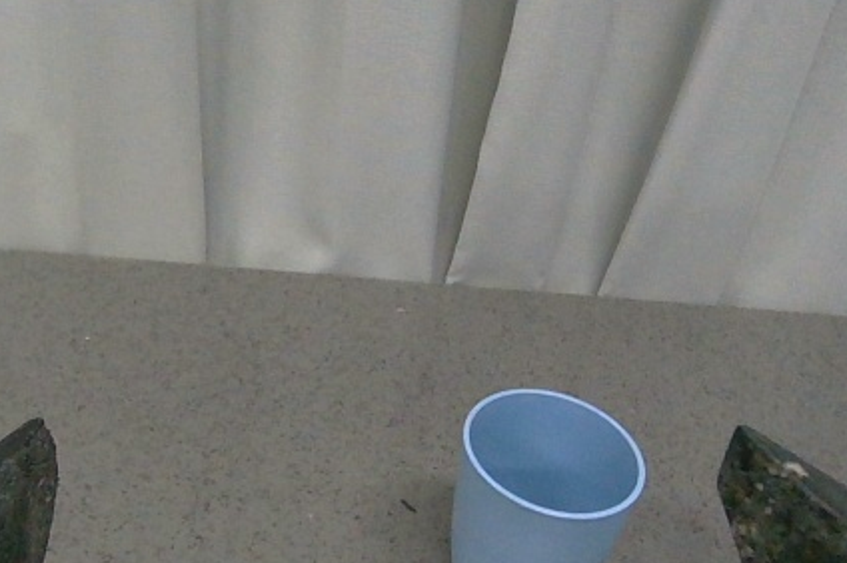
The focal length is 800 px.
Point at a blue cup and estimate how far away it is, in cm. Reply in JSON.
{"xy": [552, 480], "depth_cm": 40.0}
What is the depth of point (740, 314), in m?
0.652
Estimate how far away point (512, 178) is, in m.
0.607
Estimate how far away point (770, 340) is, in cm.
62.2
